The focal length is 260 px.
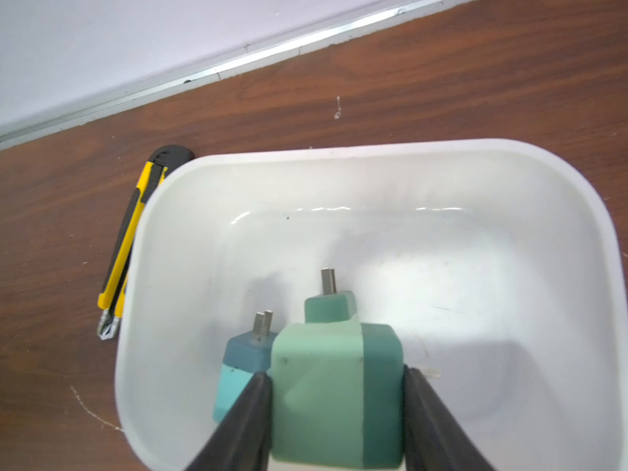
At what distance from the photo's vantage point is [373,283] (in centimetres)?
19.0

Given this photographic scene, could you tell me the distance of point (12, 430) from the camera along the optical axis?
0.24 meters

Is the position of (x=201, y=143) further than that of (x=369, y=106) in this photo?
Yes

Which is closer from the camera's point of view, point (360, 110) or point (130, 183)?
point (360, 110)

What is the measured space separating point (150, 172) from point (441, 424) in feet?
0.90

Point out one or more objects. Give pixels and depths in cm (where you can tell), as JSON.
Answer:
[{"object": "mint-green plug", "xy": [317, 387]}, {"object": "white tray", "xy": [346, 160], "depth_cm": 13.7}, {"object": "teal plug", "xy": [241, 362], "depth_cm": 16.0}]

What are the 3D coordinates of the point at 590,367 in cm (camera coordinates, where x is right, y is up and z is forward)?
(12.3, -5.5, 11.1)

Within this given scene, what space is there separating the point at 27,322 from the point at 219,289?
0.21 meters

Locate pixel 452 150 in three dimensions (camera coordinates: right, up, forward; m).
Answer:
(0.067, 0.038, 0.125)

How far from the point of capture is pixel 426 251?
18.3cm

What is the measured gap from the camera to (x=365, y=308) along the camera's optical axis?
7.40 inches

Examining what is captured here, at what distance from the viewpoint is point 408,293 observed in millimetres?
183

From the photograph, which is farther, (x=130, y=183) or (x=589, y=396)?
(x=130, y=183)

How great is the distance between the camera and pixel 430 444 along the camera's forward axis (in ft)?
0.20

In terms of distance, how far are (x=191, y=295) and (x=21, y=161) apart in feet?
1.00

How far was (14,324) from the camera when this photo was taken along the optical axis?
269 mm

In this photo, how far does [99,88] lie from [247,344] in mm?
288

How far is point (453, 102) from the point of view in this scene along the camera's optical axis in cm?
21.6
